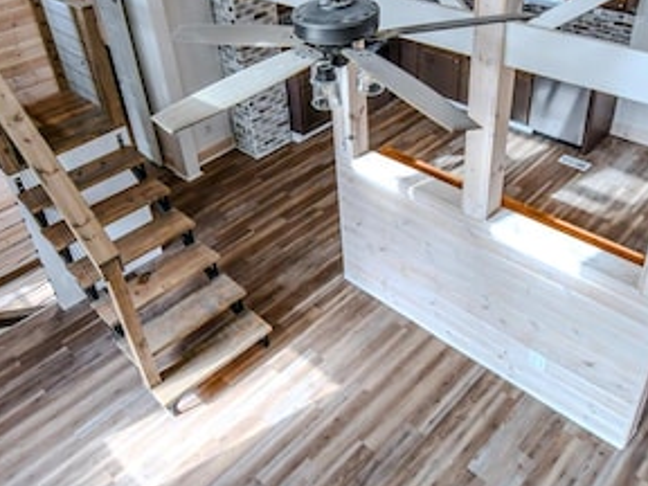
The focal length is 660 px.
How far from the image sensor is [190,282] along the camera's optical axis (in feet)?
16.4

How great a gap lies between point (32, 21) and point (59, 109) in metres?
0.84

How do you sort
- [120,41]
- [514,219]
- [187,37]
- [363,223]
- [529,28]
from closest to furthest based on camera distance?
[187,37]
[529,28]
[514,219]
[363,223]
[120,41]

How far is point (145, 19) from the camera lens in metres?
5.70

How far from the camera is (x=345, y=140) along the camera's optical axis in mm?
4574

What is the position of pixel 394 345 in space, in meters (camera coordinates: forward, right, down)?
(4.84, 0.52, 0.71)

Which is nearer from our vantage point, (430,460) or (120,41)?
(430,460)

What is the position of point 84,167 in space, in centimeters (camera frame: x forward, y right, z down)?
(504, -183, -60)

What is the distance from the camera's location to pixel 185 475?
4.18m

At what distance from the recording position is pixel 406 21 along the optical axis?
11.6ft

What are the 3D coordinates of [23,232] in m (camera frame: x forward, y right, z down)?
(6.33, -2.83, -0.13)

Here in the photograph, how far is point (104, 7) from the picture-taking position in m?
6.18

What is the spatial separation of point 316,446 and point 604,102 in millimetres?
4474

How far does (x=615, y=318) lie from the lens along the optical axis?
11.8 ft

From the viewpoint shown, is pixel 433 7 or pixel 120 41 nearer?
pixel 433 7

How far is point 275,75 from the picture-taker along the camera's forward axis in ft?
7.06

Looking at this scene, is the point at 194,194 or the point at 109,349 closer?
the point at 109,349

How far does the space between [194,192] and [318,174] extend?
49.1 inches

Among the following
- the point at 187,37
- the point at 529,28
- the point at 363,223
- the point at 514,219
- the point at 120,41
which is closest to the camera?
the point at 187,37

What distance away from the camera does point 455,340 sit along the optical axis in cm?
475

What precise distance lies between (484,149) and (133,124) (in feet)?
14.8

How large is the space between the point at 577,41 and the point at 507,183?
3659 millimetres

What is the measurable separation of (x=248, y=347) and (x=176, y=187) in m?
2.44
